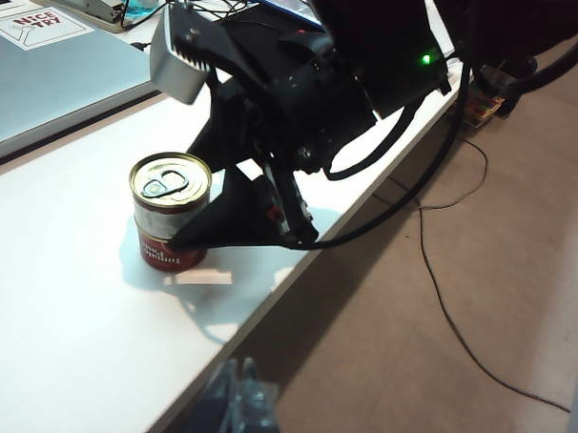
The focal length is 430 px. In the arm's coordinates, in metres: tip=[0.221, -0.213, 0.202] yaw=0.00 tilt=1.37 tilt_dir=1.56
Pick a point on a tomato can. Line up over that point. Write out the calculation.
Tomato can: pixel (169, 196)
Going straight down, the gripper lands: below the picture
Offset right in the picture ≈ -0.058 m
Offset up in the picture ≈ 0.169 m
Picture right, in the arm's axes = (cos(yaw), sin(yaw)) = (cos(0.00), sin(0.00)) = (1.000, 0.000)
Picture up, in the arm's axes = (-sin(yaw), cos(yaw)) = (0.000, 1.000)
Move = offset right * picture right + offset up * picture up = -0.058 * (1.000, 0.000) + 0.169 * (0.000, 1.000) = (-0.058, 0.169) m
Goal = tip + move = (0.221, -0.213) + (-0.058, 0.169) = (0.163, -0.044) m
Distance to move = sqrt((-0.058)^2 + 0.169^2) = 0.179 m
Lined up before moving (within 0.02 m)? 0.179 >= 0.02, so no
